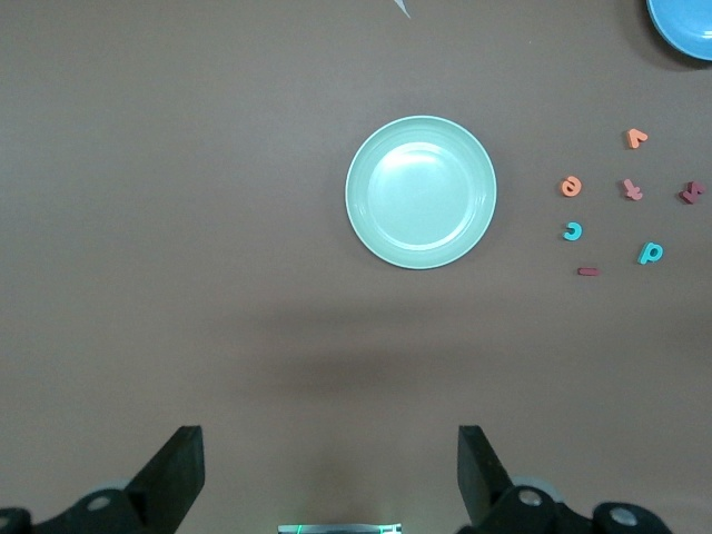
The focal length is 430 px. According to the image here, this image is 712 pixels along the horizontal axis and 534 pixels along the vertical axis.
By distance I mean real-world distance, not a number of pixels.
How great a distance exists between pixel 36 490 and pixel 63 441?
9.7 cm

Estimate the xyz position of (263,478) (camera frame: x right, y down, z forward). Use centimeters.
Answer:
(-14.8, 31.9, 65.9)

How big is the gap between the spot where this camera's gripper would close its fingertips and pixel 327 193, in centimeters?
45.6

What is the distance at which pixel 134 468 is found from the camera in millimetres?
659

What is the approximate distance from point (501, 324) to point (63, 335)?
634mm

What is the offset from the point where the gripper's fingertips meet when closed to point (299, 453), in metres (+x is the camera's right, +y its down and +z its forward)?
(-0.080, 0.213, 0.486)

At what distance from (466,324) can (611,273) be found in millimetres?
214

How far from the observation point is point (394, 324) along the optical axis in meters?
0.61

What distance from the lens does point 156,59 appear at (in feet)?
1.84

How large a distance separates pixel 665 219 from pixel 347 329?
18.36 inches

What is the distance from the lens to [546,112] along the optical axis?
567 mm

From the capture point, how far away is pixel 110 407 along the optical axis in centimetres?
64.2

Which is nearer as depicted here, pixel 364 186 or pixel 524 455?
pixel 364 186

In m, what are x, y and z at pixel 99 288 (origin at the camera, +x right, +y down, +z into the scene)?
(-0.372, 0.024, 0.612)

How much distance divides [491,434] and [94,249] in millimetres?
635

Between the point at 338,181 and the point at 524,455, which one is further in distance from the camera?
the point at 524,455

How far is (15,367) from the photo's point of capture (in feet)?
2.08

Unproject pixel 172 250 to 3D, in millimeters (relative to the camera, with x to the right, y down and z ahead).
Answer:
(-261, -29, 601)

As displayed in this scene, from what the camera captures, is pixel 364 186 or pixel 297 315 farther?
pixel 297 315

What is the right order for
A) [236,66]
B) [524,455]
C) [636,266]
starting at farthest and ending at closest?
1. [524,455]
2. [636,266]
3. [236,66]

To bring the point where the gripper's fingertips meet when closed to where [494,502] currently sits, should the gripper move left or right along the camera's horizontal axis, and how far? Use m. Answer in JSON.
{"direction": "right", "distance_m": 0.046}

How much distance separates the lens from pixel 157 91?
566 millimetres

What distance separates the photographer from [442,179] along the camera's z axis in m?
0.58

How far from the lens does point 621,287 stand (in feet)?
1.98

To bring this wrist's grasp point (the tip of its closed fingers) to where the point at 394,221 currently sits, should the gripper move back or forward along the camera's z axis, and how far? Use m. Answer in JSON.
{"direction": "forward", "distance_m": 0.421}

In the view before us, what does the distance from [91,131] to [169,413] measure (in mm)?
414

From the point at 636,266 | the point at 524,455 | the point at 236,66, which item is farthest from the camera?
the point at 524,455
